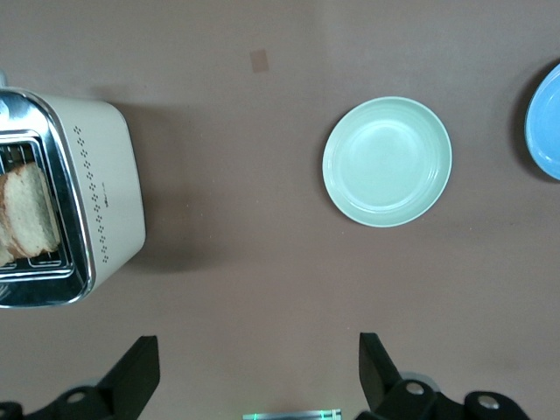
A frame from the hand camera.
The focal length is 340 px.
tip-to-bread slice at <30, 235> offset (mm)	left by 259, up by 21, forward by 196
